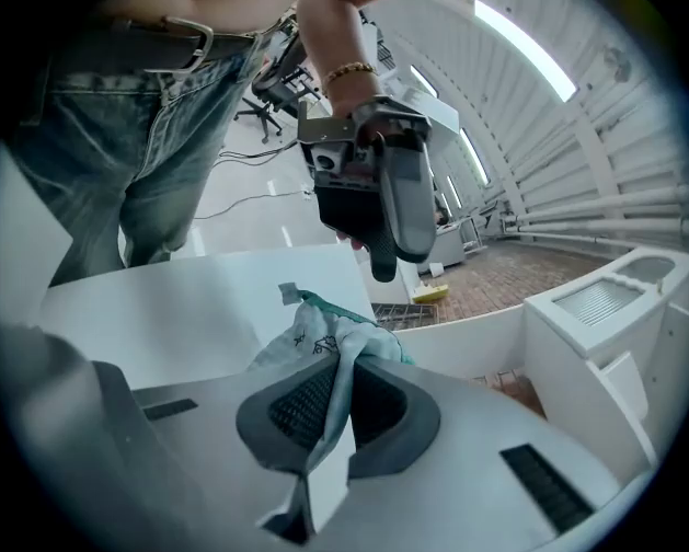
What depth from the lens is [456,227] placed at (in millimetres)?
2185

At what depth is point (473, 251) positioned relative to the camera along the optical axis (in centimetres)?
246.4

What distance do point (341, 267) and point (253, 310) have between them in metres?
0.300

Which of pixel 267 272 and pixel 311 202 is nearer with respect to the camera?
pixel 267 272

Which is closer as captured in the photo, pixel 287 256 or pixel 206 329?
pixel 206 329

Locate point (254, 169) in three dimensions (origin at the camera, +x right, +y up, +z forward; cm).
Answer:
(-79.5, 94.3, 120.2)

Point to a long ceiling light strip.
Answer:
(521, 46)

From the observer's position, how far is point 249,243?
1036 mm

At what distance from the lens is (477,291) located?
48.02 inches

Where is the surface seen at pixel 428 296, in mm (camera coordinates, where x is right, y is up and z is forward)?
(743, -180, 1357)

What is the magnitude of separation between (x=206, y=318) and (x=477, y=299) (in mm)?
1549

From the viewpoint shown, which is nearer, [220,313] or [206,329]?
[206,329]

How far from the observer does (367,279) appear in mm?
1516

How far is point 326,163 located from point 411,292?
1.454m

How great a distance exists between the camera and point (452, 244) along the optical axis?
7.311 feet

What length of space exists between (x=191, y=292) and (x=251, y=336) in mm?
106

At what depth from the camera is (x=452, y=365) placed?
484 mm

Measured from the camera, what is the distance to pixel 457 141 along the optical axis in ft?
8.885
